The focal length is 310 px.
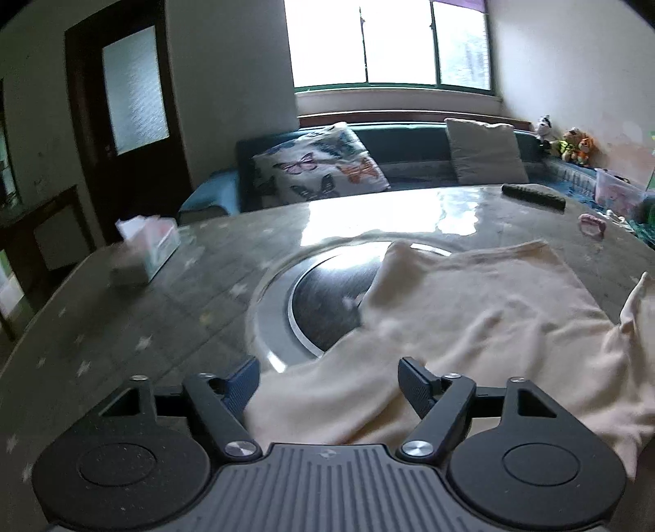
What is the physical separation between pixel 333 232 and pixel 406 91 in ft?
8.23

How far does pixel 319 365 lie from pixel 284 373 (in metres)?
0.03

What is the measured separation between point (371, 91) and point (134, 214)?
86.77 inches

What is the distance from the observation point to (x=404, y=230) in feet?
1.52

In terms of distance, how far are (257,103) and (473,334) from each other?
1954 mm

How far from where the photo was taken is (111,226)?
77.11 inches

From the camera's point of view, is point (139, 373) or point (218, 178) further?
point (218, 178)

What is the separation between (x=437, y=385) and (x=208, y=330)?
26.8 cm

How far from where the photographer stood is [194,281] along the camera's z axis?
393 millimetres

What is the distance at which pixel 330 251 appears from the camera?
1.408 ft

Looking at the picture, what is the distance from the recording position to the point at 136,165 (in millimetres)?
1834

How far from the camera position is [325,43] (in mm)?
2036

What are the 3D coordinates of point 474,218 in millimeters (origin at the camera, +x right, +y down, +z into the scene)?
(255, -123, 487)

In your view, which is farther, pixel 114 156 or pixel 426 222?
pixel 114 156

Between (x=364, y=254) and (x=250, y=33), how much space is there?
1907 mm

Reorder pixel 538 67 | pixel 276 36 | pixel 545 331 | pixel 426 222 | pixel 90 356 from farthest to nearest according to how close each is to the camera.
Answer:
pixel 538 67 → pixel 276 36 → pixel 426 222 → pixel 90 356 → pixel 545 331

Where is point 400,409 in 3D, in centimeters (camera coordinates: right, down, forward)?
(4.9, 8.4, 19.7)

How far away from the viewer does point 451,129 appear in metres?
1.73

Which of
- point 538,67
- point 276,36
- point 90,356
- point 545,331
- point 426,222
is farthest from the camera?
point 538,67

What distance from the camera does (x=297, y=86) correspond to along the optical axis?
222.9 centimetres

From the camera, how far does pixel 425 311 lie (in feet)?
0.98

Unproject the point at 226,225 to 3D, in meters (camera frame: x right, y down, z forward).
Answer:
(-0.199, -0.122, 0.557)

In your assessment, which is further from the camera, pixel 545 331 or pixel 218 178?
pixel 218 178
